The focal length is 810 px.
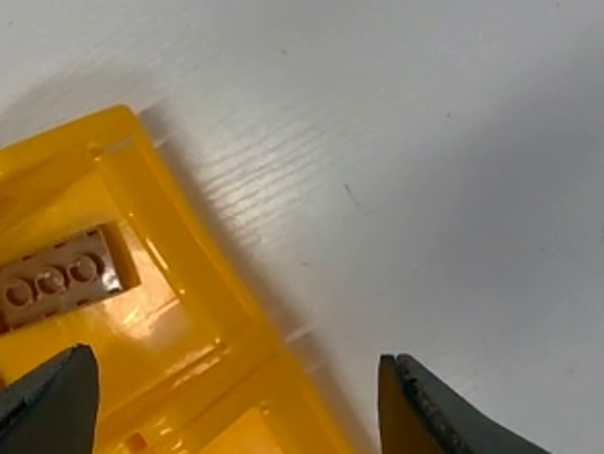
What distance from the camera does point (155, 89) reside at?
35.9cm

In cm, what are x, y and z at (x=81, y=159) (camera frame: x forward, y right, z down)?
(32.6, -9.0, -2.7)

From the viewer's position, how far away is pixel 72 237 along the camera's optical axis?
34.6cm

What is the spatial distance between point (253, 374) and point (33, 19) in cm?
18.8

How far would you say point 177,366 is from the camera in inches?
14.17

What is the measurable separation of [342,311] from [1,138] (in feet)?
0.57

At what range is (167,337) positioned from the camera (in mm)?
360

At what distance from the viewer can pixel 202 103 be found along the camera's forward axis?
0.36 m

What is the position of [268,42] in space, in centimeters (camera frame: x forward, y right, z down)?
(35.6, -1.5, -8.0)

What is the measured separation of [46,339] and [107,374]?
3.3cm

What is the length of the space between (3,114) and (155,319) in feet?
0.38

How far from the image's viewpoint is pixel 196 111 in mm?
359

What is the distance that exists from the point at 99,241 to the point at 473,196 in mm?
165

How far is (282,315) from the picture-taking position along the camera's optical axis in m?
0.36

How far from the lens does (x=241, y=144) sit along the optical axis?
359 mm

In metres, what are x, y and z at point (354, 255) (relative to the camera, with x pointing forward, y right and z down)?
(0.359, 0.023, 0.013)

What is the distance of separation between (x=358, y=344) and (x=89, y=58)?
17.6cm

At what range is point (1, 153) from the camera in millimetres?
288
